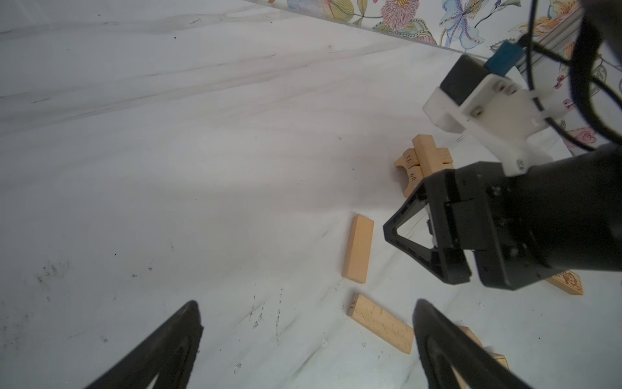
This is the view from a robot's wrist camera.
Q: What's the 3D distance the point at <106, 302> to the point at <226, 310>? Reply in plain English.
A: The 3D distance between the point at <106, 302> and the point at <226, 310> comes to 104 millimeters.
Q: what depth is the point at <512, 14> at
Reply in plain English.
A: The point at <512, 14> has a depth from the camera of 562 millimeters.
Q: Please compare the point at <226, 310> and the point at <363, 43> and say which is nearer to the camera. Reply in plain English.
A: The point at <226, 310> and the point at <363, 43> differ in depth, and the closer of them is the point at <226, 310>.
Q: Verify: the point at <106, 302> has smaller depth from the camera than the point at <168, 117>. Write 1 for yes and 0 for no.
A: 1
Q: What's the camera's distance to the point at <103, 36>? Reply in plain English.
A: The camera is separated from the point at <103, 36> by 300 millimeters.
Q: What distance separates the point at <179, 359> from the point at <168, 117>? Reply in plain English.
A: The distance from the point at <179, 359> to the point at <168, 117> is 279 millimeters.
